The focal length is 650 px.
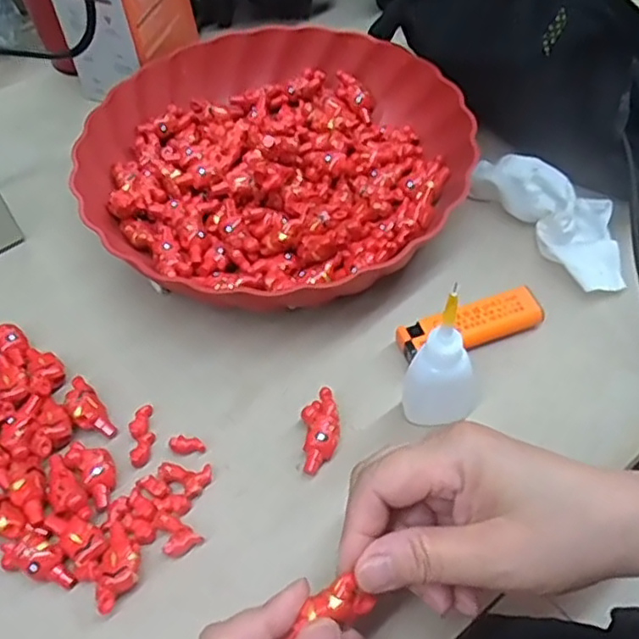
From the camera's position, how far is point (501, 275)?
0.397 m

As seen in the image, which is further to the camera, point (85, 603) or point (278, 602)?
point (85, 603)

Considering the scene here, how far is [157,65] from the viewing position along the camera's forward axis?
0.467 metres

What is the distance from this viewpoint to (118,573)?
0.935 feet

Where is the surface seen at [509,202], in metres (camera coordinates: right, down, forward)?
(0.121, -0.075, 0.414)

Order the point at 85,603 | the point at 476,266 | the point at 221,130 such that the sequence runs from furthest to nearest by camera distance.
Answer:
the point at 221,130
the point at 476,266
the point at 85,603

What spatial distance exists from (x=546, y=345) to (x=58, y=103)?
417 millimetres

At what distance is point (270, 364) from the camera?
1.181 ft

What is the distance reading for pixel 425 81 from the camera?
1.453ft

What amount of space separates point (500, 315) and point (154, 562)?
21.9 centimetres

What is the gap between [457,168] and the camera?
0.409 m

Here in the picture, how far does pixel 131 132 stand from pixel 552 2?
0.284 m

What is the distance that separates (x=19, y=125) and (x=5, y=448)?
0.302m

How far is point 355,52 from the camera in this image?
474mm

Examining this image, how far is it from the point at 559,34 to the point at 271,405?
0.901 feet

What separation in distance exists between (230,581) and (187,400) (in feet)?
0.335

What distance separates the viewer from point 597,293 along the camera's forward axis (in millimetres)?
380

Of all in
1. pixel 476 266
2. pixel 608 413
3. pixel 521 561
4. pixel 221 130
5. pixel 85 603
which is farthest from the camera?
pixel 221 130

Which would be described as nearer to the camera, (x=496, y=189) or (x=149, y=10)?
(x=496, y=189)

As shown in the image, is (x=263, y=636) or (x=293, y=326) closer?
(x=263, y=636)

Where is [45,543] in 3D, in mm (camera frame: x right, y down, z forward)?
(-125, 102, 295)

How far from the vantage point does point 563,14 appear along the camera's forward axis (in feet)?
1.240

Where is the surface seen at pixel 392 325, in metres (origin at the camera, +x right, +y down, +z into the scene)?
(0.042, 0.003, 0.373)
